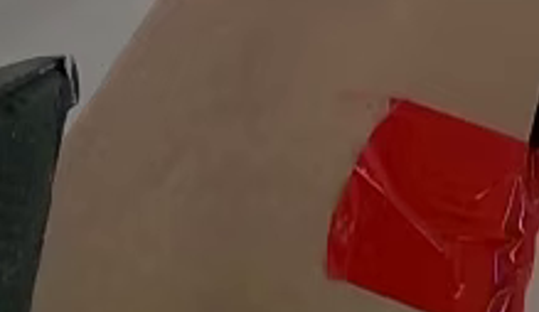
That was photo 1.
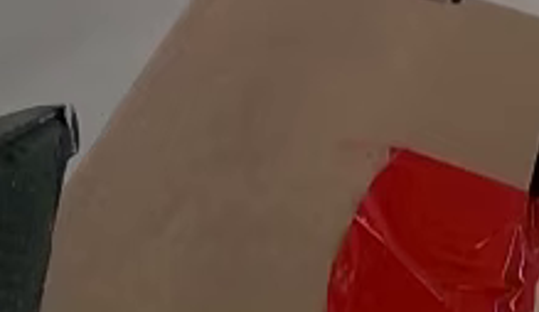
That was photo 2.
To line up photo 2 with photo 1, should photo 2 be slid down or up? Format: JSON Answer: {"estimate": "up"}
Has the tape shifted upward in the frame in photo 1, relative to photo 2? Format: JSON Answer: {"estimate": "yes"}
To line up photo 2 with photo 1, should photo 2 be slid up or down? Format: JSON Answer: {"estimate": "up"}
